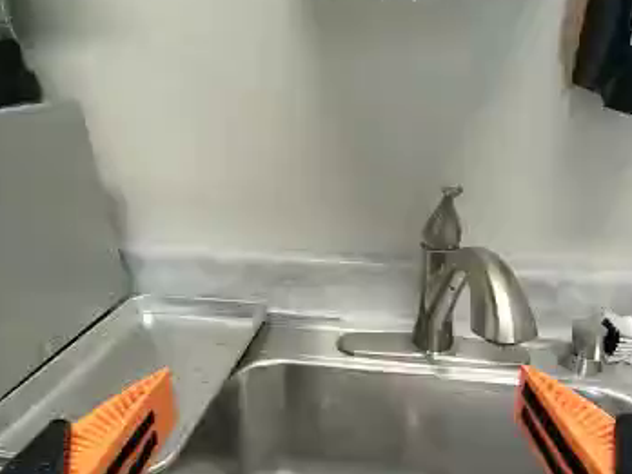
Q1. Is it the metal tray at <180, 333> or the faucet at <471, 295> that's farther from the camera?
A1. the metal tray

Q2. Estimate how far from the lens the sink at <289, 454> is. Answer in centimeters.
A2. 60.1 centimeters

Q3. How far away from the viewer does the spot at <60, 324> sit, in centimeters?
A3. 57.1 centimeters

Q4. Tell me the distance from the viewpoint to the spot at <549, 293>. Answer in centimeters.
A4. 60.2 centimeters

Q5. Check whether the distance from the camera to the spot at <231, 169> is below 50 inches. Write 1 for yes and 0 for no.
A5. 1

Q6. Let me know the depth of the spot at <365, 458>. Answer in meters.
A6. 0.582 meters

